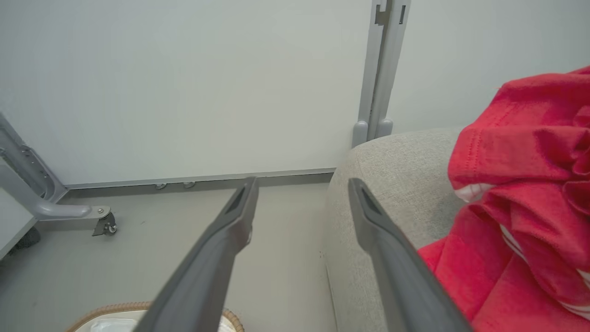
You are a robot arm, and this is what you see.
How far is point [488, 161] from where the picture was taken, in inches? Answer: 5.7
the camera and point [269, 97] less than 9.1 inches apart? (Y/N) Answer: N
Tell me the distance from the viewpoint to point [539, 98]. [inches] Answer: 6.0
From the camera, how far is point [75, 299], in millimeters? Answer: 498
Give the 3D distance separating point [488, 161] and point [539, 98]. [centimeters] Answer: 6.6
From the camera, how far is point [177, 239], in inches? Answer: 24.3
